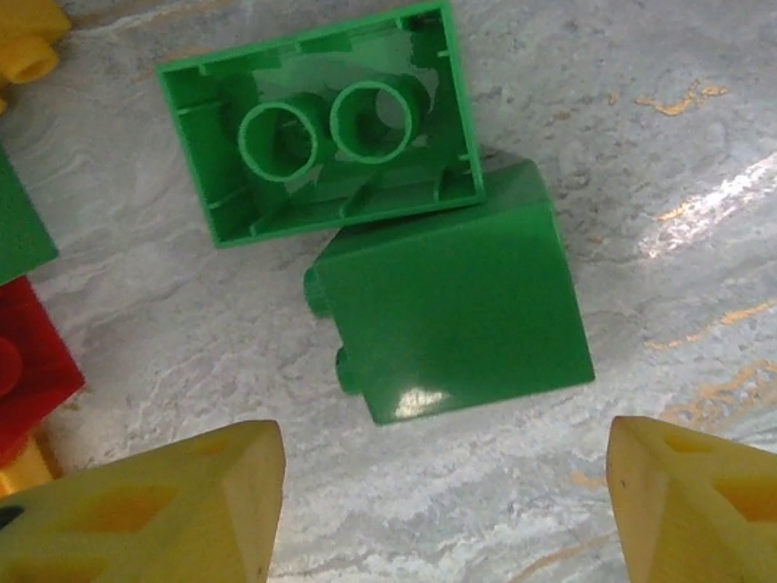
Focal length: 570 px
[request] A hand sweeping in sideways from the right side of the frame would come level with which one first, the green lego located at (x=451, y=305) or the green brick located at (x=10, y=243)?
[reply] the green lego
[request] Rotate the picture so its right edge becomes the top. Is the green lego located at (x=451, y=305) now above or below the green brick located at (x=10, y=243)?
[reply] above
